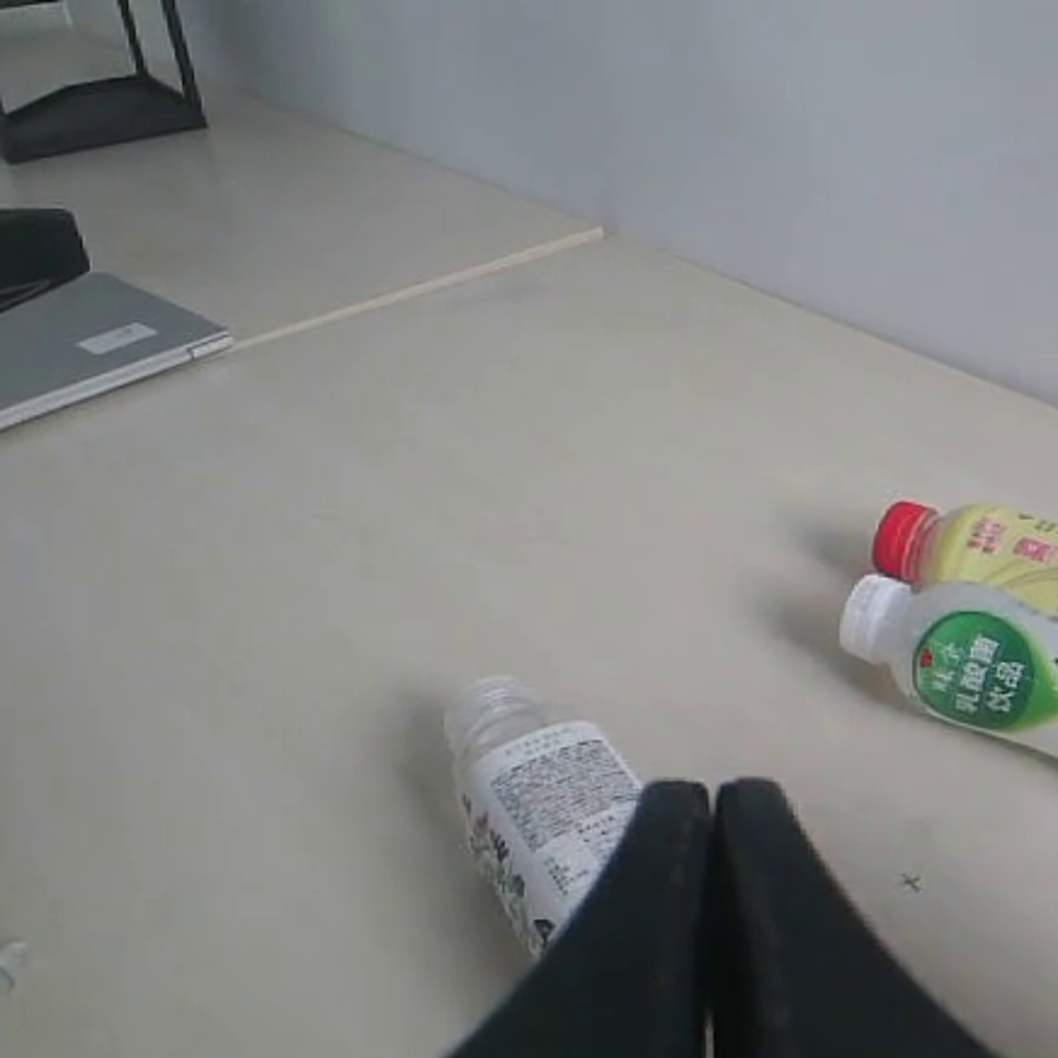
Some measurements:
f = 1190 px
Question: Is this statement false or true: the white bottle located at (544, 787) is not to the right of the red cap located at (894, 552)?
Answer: true

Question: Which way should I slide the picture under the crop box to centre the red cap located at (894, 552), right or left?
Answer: left

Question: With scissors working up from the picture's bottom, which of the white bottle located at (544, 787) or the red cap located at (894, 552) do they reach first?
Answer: the white bottle

